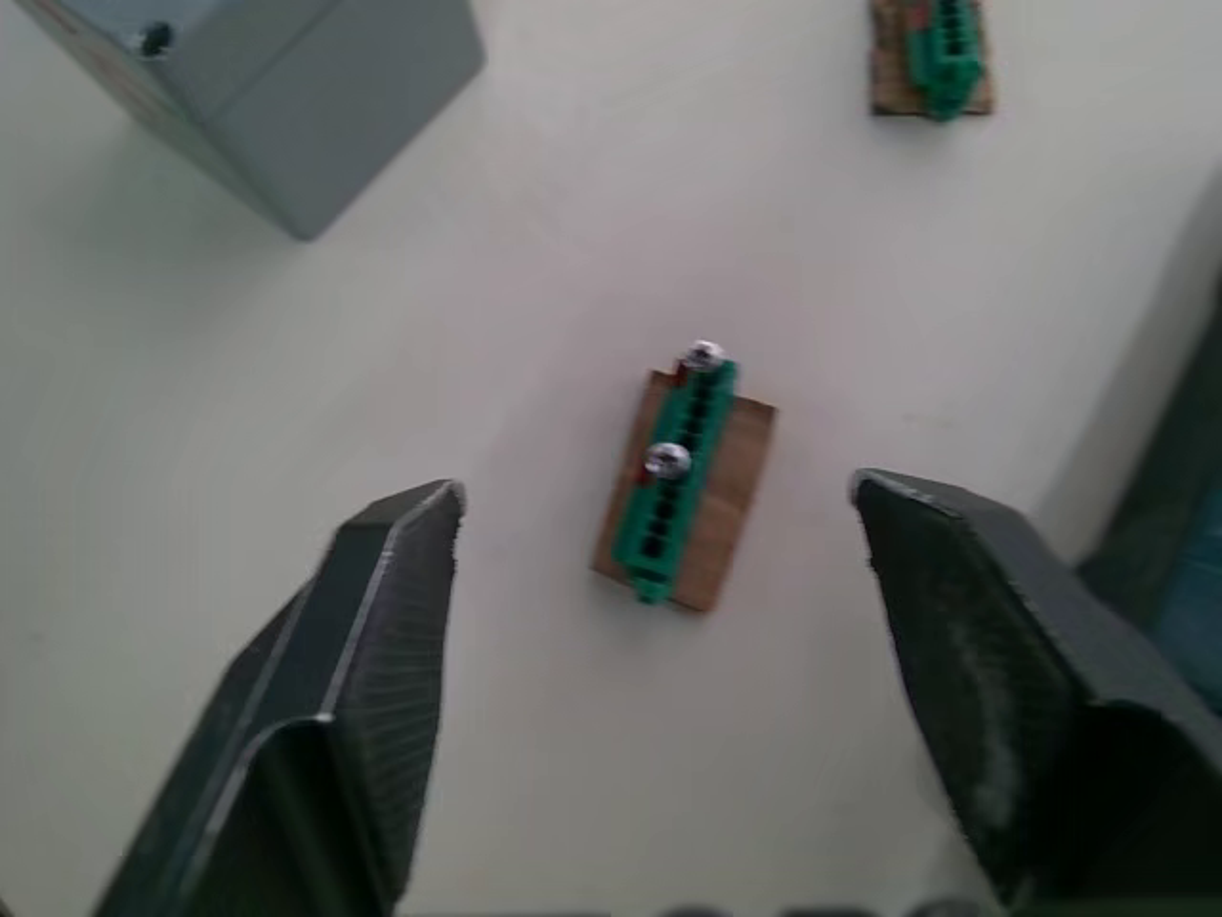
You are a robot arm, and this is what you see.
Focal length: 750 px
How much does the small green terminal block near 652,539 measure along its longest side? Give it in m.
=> Approximately 0.052 meters.
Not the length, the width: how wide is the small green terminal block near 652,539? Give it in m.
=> Just about 0.013 meters.
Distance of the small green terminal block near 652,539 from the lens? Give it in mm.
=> Roughly 148 millimeters.
